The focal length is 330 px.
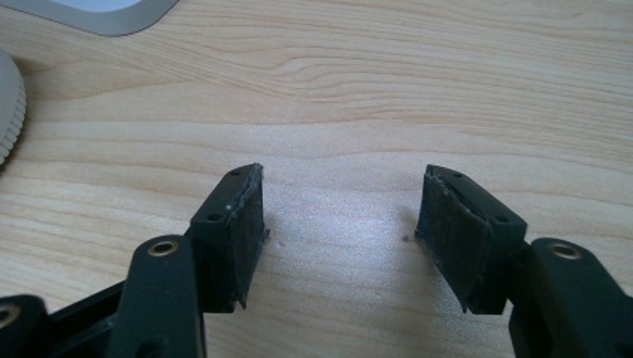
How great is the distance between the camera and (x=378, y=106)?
0.135 meters

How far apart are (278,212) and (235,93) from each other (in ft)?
0.193

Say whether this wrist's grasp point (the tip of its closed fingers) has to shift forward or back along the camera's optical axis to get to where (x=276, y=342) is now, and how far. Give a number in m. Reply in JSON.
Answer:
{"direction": "back", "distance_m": 0.021}

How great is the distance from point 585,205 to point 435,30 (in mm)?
101

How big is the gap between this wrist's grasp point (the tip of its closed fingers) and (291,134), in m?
0.033

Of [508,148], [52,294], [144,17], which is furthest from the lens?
[144,17]

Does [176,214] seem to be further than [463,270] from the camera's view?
Yes

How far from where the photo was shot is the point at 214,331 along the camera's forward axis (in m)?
0.093

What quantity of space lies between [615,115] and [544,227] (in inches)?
2.67

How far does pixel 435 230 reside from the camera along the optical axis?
0.087 m

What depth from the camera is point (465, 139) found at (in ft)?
0.416

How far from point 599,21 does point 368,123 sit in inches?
5.51

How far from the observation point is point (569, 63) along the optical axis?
149mm

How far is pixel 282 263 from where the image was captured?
0.336 ft

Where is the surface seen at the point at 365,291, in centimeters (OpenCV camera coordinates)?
(1.5, 3.4, 9.9)

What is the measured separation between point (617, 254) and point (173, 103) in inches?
6.66

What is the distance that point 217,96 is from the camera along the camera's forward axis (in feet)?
0.448

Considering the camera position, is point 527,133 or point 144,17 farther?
point 144,17

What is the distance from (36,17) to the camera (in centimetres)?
16.2

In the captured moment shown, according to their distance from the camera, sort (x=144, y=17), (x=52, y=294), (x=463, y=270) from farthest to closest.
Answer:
1. (x=144, y=17)
2. (x=52, y=294)
3. (x=463, y=270)

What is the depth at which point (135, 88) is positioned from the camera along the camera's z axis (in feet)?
0.454

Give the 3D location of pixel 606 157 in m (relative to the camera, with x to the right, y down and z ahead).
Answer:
(0.111, -0.008, 0.123)

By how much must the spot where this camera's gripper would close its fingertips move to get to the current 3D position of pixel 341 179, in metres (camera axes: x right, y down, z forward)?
(0.000, -0.006, 0.005)

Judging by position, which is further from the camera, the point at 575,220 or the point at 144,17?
the point at 144,17

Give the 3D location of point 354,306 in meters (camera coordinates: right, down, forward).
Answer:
(0.011, 0.038, 0.096)

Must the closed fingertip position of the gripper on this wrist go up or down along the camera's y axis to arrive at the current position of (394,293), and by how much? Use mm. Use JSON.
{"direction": "down", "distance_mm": 28}

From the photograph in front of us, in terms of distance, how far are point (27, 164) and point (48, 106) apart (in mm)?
29
